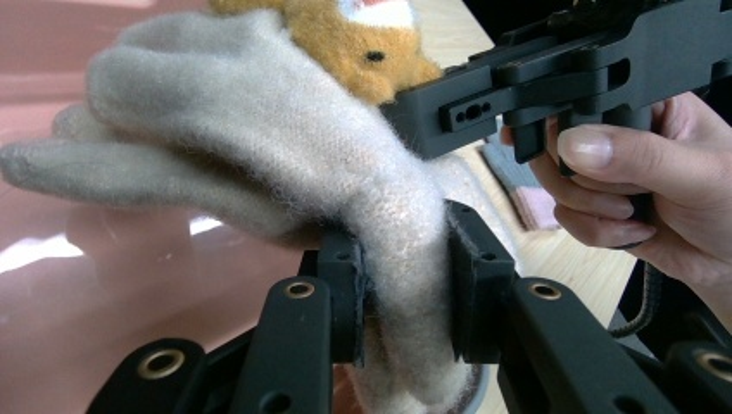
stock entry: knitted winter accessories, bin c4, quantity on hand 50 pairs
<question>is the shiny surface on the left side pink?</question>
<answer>yes, it's pink</answer>
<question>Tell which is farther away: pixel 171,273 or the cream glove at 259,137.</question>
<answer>pixel 171,273</answer>
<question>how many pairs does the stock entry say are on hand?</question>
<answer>the entry says there are 50 pairs on hand.</answer>
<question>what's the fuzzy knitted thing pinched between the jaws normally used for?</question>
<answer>it's worn on a hand to keep it warm.</answer>
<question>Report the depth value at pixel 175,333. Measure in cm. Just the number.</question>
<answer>18.9</answer>
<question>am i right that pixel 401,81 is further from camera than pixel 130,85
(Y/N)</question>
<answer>Y</answer>
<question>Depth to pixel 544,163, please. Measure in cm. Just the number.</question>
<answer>18.4</answer>
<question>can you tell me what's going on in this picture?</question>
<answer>a black gripper is holding a pale fuzzy glove, with a brown plush toy and a person's hand on another black device behind it.</answer>
